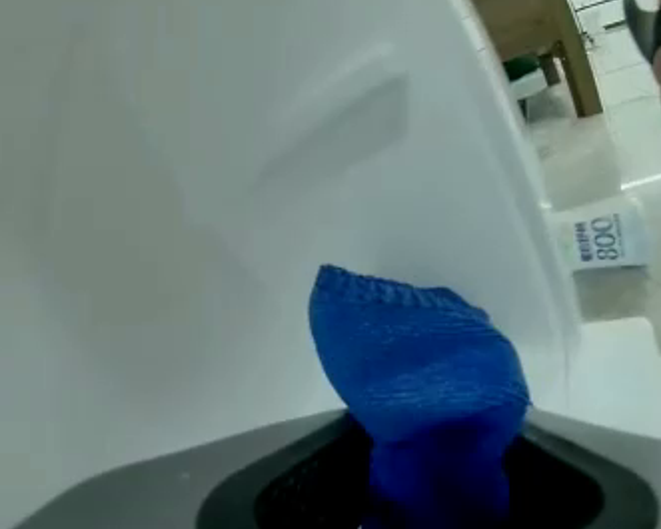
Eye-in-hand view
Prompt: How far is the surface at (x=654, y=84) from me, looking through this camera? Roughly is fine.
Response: ~0.40 metres

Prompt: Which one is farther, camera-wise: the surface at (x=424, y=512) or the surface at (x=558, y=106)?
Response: the surface at (x=558, y=106)

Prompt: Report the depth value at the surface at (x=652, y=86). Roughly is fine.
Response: ~0.40 metres

